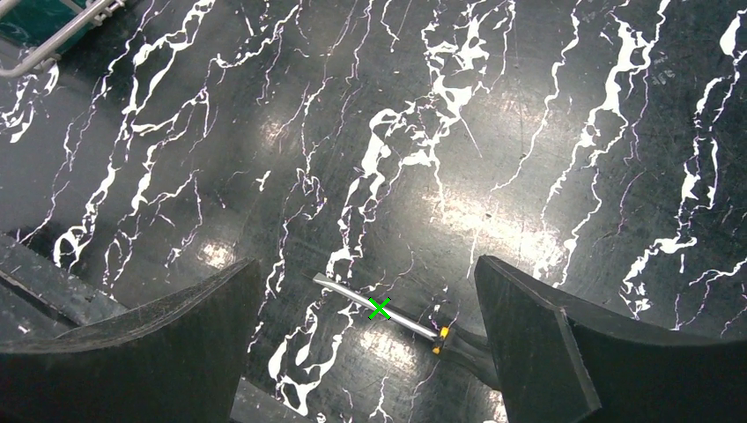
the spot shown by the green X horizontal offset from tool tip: Right by 1 centimeter.
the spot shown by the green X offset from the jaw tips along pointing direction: 3 centimeters.
